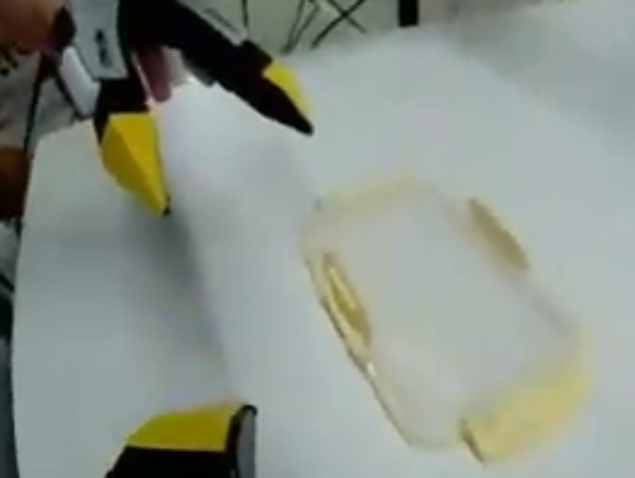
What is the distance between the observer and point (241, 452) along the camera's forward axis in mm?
103

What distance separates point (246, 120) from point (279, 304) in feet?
0.73

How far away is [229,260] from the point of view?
0.33m

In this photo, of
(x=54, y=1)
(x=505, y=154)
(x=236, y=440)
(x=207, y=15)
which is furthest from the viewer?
(x=505, y=154)

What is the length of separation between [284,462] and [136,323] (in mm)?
131

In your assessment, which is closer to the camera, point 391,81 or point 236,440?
point 236,440

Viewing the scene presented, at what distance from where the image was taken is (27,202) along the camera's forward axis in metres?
0.42

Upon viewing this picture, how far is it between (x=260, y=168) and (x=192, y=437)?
31.5cm

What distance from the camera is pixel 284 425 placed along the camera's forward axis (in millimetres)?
243

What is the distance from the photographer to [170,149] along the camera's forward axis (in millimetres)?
444

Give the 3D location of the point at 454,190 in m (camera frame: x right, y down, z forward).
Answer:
(0.096, -0.034, 0.352)

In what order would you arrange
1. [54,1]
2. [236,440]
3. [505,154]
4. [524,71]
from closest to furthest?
1. [236,440]
2. [54,1]
3. [505,154]
4. [524,71]

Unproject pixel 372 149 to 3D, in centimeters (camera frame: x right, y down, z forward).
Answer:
(4.3, -7.1, 40.3)

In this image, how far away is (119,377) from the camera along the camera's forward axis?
10.90 inches

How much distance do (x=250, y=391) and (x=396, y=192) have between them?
17.4 cm

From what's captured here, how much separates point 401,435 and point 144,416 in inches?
5.35

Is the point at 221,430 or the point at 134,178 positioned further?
the point at 134,178

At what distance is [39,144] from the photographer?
49.8cm

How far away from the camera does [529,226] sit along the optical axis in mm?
314

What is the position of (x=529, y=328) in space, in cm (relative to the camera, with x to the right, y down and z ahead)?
(11.2, 5.1, 25.8)

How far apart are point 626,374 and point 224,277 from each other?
0.24 meters

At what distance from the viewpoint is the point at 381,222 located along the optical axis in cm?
33.8

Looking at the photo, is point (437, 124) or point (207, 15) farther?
point (437, 124)
